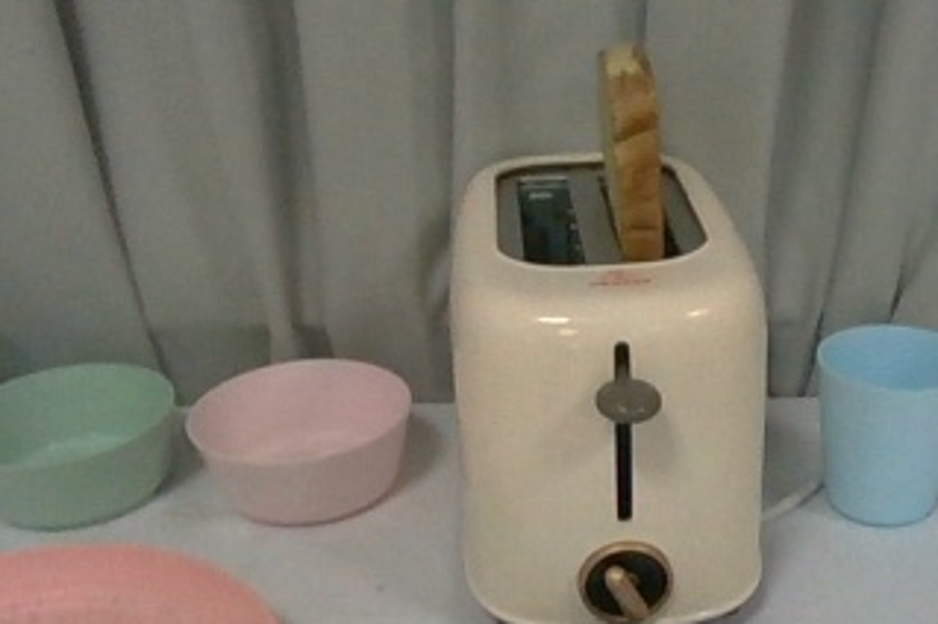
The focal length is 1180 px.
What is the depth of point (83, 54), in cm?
60.7
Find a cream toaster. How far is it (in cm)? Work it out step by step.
Pixel: (610, 375)
Opposite edges: (458, 398), (764, 385)
Span in the image = √((764 − 458)² + (398 − 385)²) = 306 px
Real span ≈ 12.4 cm
Distance from the camera = focal length × real span ÷ span in the image = 1180 × 12.4 ÷ 306 = 47.8 cm
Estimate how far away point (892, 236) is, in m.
0.651
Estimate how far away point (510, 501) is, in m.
0.481
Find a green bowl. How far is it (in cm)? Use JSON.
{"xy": [86, 463], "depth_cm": 59.0}
